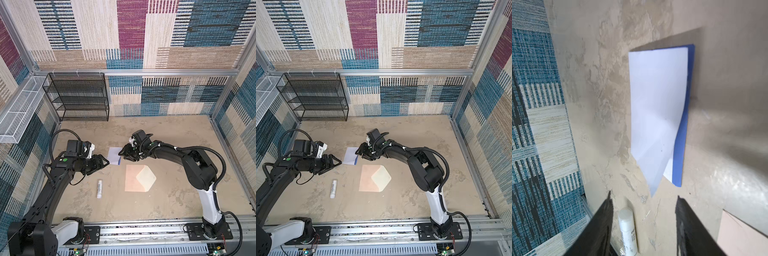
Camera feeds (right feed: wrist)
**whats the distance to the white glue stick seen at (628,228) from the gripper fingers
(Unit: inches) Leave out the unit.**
7.3

